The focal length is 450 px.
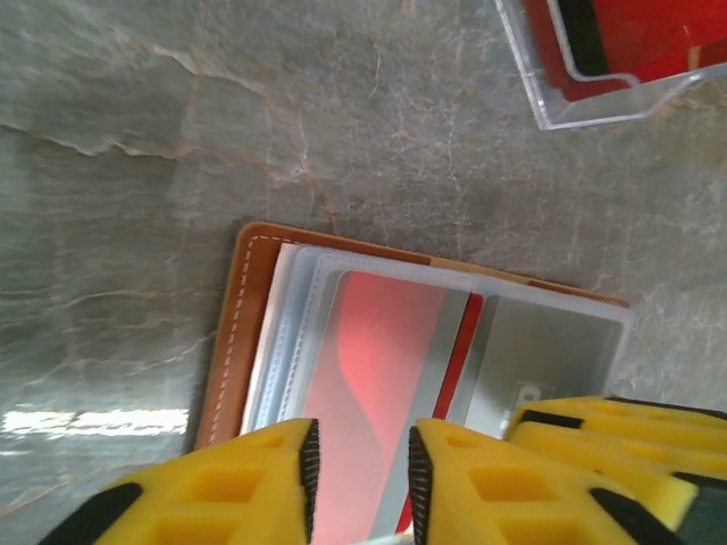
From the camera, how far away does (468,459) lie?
7.1 cm

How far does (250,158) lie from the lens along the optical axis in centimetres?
10.7

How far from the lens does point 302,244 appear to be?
113 mm

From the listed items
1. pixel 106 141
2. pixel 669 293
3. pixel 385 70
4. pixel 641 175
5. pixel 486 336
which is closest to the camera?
pixel 106 141

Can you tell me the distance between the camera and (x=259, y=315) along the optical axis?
0.365 feet

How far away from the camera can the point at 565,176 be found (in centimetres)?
16.0

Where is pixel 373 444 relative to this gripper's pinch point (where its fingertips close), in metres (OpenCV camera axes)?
(0.003, 0.016, 0.039)

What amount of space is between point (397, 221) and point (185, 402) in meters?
0.076

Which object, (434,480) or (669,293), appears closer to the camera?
(434,480)

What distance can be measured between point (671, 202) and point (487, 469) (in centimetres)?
18.5

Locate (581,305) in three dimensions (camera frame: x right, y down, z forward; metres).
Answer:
(0.078, 0.011, 0.156)

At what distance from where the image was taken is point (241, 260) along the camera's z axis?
0.109 m

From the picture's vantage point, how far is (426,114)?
12.7 centimetres

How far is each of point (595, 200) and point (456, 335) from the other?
85 mm

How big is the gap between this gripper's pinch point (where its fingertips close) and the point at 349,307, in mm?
35

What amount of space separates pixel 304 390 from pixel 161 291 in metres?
0.044

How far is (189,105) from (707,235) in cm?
24.4

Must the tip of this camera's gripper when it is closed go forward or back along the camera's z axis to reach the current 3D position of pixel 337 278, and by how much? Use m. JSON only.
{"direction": "forward", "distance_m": 0.019}

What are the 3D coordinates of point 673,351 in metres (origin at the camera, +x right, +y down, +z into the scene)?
(0.166, 0.041, 0.233)

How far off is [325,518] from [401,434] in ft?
0.109

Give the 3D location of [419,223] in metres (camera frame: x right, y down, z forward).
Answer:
(0.019, -0.015, 0.135)

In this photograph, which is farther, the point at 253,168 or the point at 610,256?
the point at 610,256

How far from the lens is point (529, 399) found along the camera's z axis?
0.515 feet

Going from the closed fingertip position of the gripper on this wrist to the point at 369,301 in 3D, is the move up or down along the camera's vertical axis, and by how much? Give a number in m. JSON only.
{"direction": "up", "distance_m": 0.027}

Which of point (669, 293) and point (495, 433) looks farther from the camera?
point (669, 293)

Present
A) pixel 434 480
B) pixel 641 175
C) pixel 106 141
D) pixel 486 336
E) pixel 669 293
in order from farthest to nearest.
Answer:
pixel 669 293, pixel 641 175, pixel 486 336, pixel 106 141, pixel 434 480

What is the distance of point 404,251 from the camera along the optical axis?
134 mm
